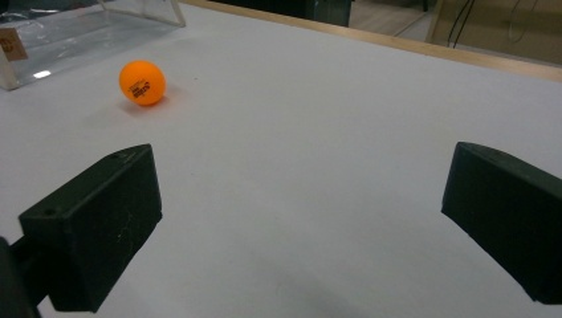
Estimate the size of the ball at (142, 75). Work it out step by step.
True span ≈ 4.1 cm
Edge pixels: (142, 60), (142, 105)
Apparent span = 105 - 60 = 45 px
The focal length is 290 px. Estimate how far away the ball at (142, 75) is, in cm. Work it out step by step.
Distance from the camera = focal length * true span / apparent span = 290 * 4.1 / 45 = 26.4 cm
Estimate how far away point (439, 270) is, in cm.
14.9
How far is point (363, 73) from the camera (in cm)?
31.9
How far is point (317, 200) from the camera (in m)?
0.187
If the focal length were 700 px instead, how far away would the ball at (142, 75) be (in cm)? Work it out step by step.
Distance from the camera = focal length * true span / apparent span = 700 * 4.1 / 45 = 63.8 cm
